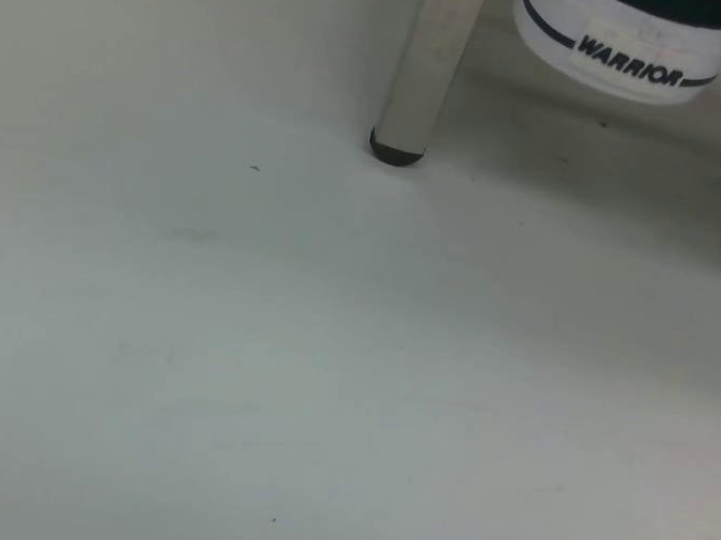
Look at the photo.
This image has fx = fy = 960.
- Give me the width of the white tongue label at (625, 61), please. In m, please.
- 0.015 meters
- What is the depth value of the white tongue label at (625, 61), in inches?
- 11.1 inches
